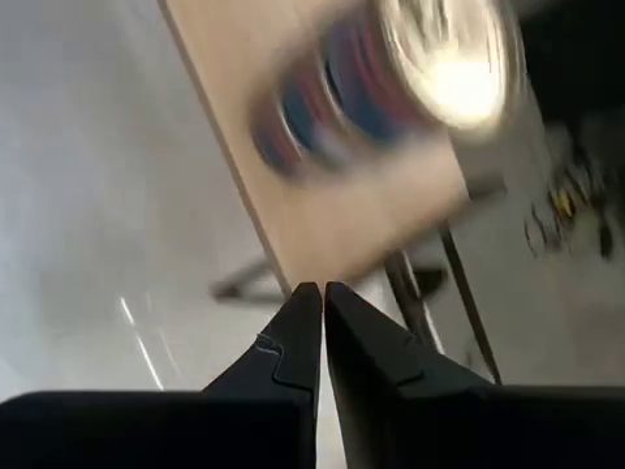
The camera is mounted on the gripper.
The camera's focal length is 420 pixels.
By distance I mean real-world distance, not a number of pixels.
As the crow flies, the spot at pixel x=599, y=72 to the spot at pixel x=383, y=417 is 106 in.
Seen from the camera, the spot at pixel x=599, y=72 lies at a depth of 86 in.
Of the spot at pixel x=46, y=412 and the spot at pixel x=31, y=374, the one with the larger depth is the spot at pixel x=31, y=374.
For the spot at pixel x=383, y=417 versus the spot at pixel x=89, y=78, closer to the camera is the spot at pixel x=383, y=417.
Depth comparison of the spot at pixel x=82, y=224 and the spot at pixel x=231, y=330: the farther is the spot at pixel x=231, y=330.
